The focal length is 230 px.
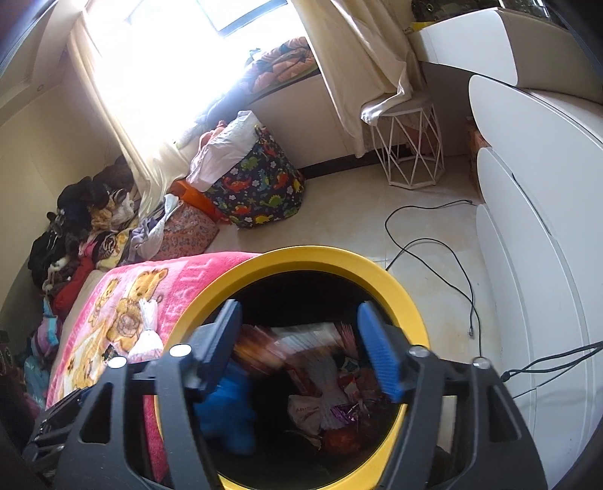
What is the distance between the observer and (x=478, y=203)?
77.3cm

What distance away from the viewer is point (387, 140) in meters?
0.992

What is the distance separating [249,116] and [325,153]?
52.2 centimetres

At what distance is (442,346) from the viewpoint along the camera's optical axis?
522 millimetres

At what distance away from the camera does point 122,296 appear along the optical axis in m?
0.444

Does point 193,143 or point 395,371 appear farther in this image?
point 193,143

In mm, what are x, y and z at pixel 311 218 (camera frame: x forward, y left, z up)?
(1229, -63, 156)

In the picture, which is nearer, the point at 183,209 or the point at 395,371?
the point at 395,371

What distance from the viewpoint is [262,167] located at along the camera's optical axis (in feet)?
3.653

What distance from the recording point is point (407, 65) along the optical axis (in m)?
0.691

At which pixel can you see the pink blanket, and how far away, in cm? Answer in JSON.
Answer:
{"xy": [181, 286], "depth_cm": 35.9}

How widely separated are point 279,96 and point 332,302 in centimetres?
128.4

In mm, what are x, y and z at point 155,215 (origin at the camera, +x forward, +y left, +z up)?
(1341, 983, 219)

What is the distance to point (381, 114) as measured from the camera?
79.6cm

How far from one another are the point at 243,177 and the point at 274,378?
97.3 centimetres

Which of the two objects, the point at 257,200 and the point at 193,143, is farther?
the point at 193,143

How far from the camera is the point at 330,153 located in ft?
4.403

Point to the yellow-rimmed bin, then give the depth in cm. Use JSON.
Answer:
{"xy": [407, 301], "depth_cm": 16.1}

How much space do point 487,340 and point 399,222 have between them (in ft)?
2.004
